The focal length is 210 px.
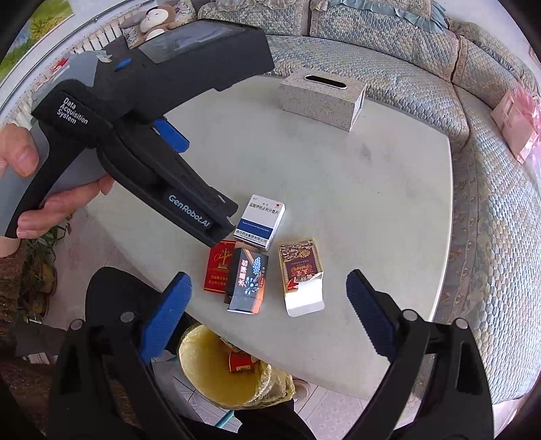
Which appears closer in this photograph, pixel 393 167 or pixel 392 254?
pixel 392 254

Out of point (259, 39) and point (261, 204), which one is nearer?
point (259, 39)

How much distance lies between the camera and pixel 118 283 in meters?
0.392

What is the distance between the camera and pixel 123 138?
6.5cm

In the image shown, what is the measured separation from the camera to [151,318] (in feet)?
0.232

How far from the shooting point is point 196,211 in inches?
3.95

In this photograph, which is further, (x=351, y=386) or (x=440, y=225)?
(x=440, y=225)

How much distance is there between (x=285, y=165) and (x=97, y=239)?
1293mm

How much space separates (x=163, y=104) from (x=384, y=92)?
862 mm

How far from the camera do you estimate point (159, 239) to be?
38.4 cm

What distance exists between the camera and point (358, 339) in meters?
0.268

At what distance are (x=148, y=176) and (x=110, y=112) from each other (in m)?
0.035

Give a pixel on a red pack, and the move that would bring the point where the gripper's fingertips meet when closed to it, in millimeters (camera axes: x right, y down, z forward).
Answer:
(241, 362), offset (-104, 465, 457)

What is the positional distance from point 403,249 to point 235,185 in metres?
0.347

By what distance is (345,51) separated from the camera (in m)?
0.792

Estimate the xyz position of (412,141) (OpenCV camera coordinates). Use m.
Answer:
(0.360, -0.192, 0.415)

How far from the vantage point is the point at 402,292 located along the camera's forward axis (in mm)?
286

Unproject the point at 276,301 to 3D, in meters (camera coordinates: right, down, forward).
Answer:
(0.008, 0.133, 0.312)

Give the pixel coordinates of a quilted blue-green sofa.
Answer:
(406, 44)
